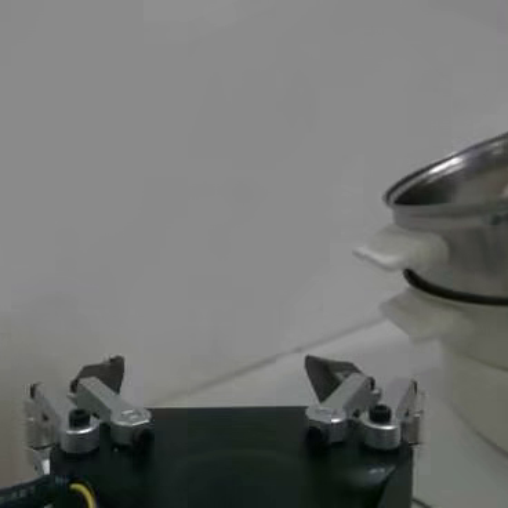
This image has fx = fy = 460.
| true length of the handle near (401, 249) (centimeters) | 7.1 |
